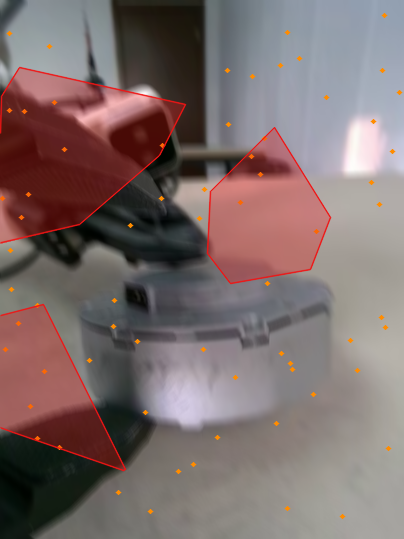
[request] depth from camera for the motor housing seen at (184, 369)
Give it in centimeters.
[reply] 8.0 cm
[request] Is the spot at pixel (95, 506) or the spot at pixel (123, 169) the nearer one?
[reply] the spot at pixel (123, 169)
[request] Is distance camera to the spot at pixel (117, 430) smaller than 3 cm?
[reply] no
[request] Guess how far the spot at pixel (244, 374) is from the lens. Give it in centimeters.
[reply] 8.3 cm
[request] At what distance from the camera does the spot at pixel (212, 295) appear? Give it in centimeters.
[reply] 9.7 cm
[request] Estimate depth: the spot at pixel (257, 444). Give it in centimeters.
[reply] 12.0 cm
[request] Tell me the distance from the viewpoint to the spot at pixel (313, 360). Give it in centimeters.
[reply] 10.0 cm
